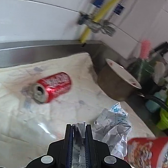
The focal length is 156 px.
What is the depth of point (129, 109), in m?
0.622
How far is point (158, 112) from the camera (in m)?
0.717
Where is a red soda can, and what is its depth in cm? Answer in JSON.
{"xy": [52, 86], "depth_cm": 37.5}
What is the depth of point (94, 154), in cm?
8.6
